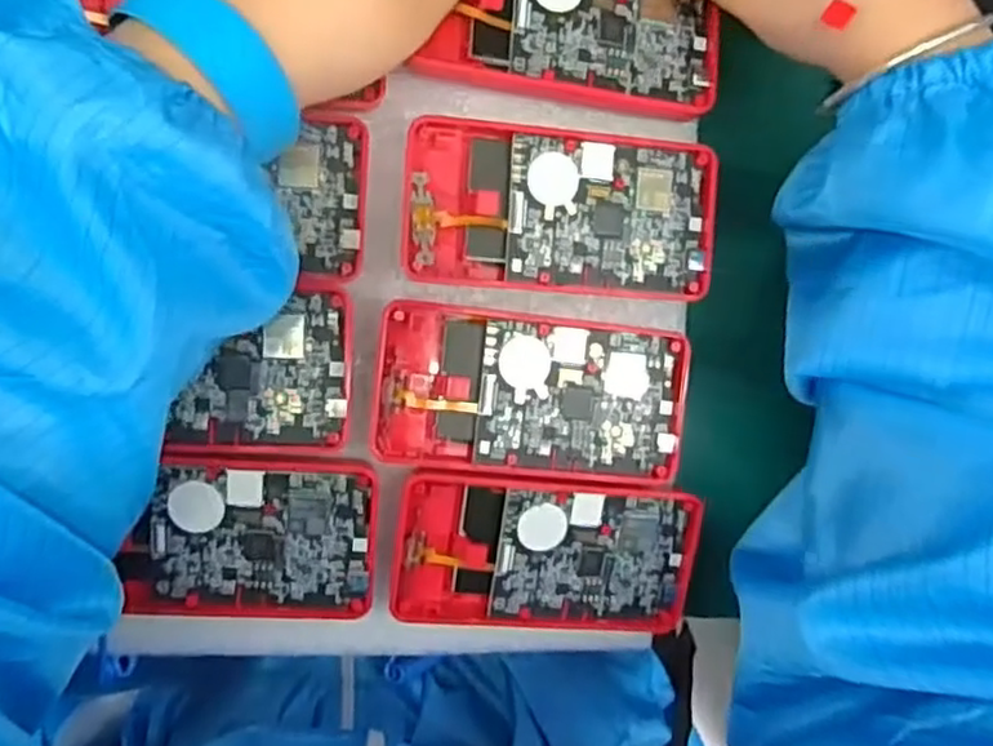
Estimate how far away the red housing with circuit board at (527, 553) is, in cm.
32.9
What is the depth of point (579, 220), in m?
0.310
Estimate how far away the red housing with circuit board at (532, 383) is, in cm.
31.8
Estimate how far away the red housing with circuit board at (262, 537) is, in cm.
30.8
